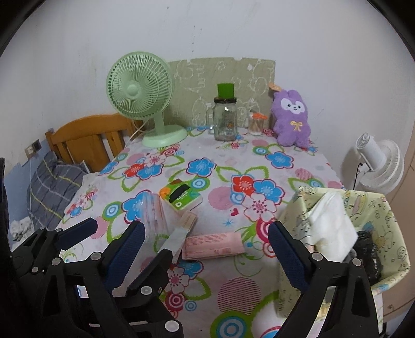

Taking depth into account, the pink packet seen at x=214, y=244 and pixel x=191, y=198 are 9.6 cm apart.
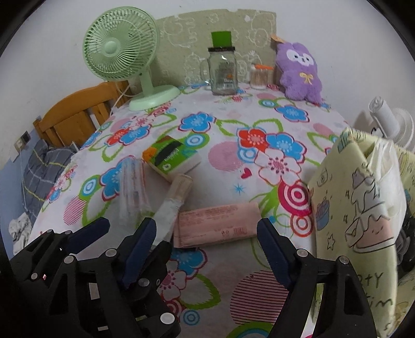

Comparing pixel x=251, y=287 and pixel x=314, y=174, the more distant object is pixel x=314, y=174.
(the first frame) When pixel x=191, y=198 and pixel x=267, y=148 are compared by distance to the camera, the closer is pixel x=191, y=198.
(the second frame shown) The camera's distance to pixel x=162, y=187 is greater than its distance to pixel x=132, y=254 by 13.0 cm.
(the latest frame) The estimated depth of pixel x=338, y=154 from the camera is 9.9 cm.
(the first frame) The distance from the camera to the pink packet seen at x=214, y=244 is 22.6 cm.
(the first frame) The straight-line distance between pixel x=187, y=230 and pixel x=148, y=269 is 15.6 cm.
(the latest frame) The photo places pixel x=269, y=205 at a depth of 17.0 cm.
